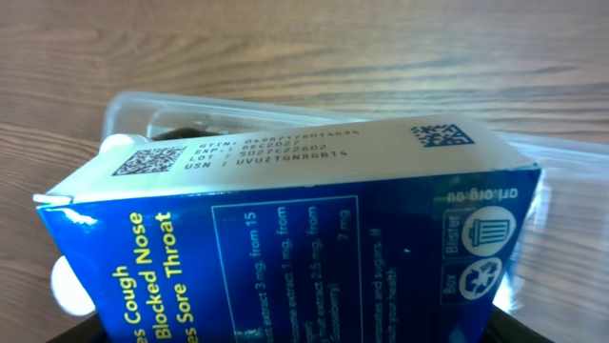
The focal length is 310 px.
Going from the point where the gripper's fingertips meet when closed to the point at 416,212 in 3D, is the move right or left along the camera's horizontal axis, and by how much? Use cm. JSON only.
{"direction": "right", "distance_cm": 2.0}

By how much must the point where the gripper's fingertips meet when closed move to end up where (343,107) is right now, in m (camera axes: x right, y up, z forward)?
(0.036, 0.089, 0.173)

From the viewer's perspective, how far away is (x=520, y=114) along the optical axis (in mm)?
232

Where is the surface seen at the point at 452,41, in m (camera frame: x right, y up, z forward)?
(0.120, 0.102, 0.243)

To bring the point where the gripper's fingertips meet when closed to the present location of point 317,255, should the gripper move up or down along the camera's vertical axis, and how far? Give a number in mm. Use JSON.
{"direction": "up", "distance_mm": 19}

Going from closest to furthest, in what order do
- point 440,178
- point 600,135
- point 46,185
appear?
point 440,178
point 600,135
point 46,185

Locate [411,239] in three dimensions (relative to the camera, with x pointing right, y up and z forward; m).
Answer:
(0.020, -0.012, 0.055)

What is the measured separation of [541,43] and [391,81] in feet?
0.360

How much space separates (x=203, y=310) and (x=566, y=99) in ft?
0.917

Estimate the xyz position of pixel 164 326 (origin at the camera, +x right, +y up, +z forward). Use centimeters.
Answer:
(-2.8, -3.2, 6.3)

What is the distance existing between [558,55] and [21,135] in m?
0.552

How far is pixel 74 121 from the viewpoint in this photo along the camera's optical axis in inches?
13.77

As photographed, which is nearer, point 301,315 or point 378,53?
point 301,315

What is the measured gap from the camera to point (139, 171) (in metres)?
0.060

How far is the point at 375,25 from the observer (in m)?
0.259

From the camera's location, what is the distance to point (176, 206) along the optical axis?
0.173 ft

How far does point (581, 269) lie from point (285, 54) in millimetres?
287

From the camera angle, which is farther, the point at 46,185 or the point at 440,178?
the point at 46,185

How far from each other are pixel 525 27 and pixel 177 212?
0.930 ft

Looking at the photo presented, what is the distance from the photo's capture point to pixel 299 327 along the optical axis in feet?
0.204

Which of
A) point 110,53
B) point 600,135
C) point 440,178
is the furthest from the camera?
point 110,53

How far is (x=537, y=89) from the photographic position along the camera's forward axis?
228mm

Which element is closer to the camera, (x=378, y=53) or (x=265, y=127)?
(x=378, y=53)

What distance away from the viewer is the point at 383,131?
2.65 inches

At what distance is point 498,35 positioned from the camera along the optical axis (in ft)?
0.770

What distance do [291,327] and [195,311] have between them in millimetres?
20

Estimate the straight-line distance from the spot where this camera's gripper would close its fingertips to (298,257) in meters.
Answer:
0.043
